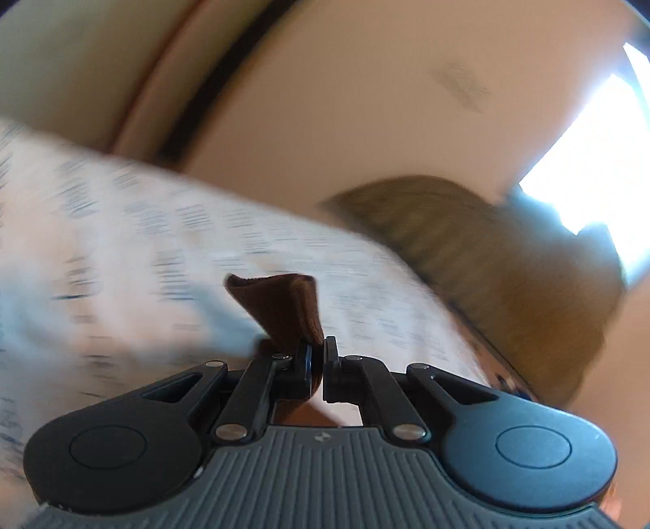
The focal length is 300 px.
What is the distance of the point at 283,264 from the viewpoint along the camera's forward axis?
0.966 ft

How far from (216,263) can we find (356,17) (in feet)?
2.471

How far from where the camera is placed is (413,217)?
2.764ft

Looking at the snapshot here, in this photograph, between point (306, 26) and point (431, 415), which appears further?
point (306, 26)

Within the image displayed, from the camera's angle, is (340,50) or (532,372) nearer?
(340,50)

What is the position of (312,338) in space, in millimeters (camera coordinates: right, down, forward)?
(-3, 29, 135)

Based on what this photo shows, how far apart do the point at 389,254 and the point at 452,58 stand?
60.6cm

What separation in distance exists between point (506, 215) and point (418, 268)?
344 millimetres

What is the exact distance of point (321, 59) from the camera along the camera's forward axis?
627 millimetres

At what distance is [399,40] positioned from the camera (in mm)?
603

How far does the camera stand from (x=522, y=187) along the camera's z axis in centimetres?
81.2

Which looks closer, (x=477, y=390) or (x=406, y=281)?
(x=477, y=390)

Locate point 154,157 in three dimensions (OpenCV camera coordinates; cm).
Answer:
(-39.4, -27.8, 60.7)

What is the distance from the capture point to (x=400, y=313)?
40.6cm

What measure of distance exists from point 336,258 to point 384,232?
0.505 meters

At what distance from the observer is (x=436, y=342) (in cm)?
44.1

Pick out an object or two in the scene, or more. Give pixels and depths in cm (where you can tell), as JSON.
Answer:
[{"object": "quilt", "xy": [121, 252], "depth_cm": 16.5}, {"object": "garment", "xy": [284, 305]}]

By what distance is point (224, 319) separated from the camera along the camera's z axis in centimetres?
20.0
